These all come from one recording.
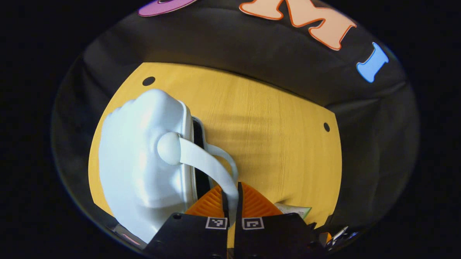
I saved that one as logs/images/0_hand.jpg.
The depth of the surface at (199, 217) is 6.5cm.
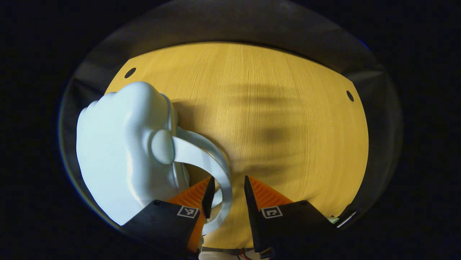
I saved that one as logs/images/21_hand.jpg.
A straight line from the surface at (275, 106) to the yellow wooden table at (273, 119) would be 3.2cm long.
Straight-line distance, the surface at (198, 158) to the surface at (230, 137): 10.9cm.
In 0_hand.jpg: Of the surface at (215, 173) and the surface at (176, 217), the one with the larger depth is the surface at (215, 173).
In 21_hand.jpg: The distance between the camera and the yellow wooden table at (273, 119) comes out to 22.2cm.
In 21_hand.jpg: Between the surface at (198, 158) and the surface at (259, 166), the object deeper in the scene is the surface at (259, 166).
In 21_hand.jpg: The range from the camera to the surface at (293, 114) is 22.4cm.
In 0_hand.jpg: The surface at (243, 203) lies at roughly 9.2cm from the camera.
